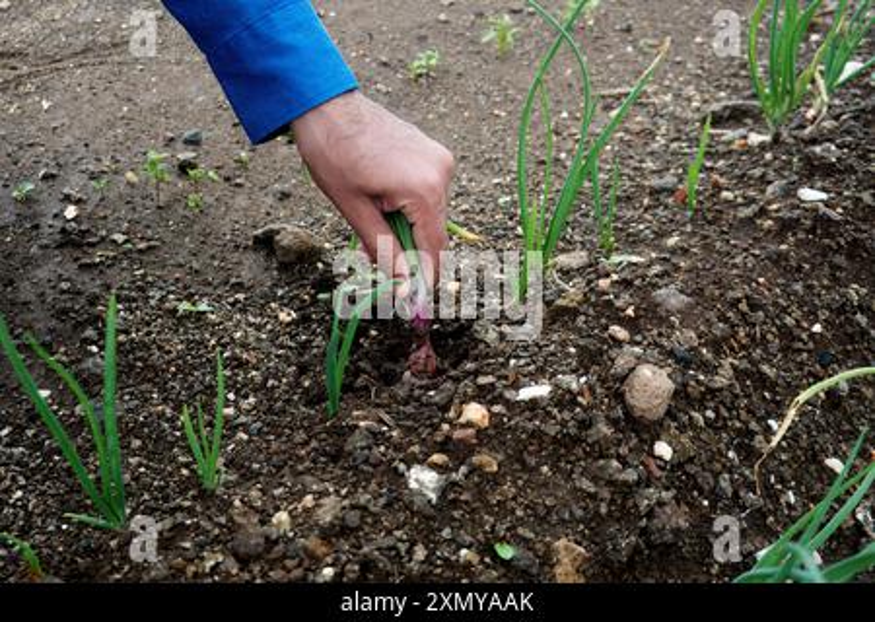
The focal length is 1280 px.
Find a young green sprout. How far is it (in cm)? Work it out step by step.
Location: (209, 440)
Edges: (205, 488), (218, 352)
Size in pixels = √((218 − 205)² + (488 − 352)²) = 137 px
Real size ≈ 8.4 cm
Distance from the camera = focal length × real size ÷ size in pixels = 1280 × 8.4 ÷ 137 = 78.5 cm
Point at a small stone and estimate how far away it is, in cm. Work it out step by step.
Location: (648, 393)
Edges: (648, 420), (650, 364)
Size in pixels = √((650 − 648)² + (420 − 364)²) = 56 px
Real size ≈ 3.6 cm
Distance from the camera = focal length × real size ÷ size in pixels = 1280 × 3.6 ÷ 56 = 82.3 cm
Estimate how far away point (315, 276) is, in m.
0.966
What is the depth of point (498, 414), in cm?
82.3
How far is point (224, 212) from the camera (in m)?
1.050
